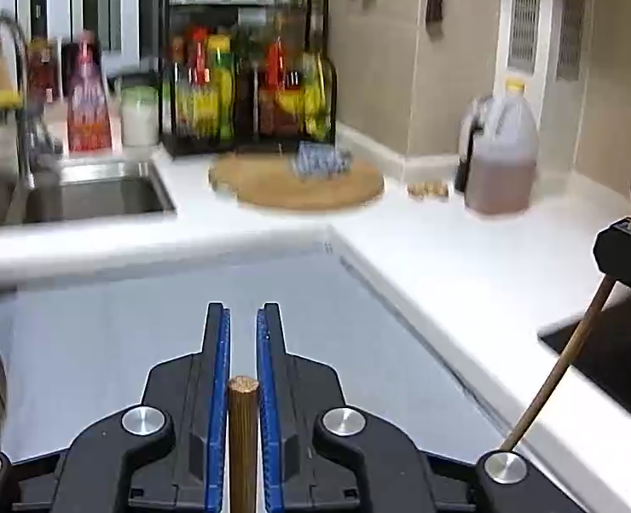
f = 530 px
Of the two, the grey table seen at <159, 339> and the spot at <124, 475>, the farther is the grey table seen at <159, 339>.
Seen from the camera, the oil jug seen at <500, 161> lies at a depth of 89.2 centimetres.
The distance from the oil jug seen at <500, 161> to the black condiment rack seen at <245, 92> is 61.2 centimetres.
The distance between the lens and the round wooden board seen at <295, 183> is 98.2 centimetres.
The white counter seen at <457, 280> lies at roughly 72.5 centimetres from the camera.
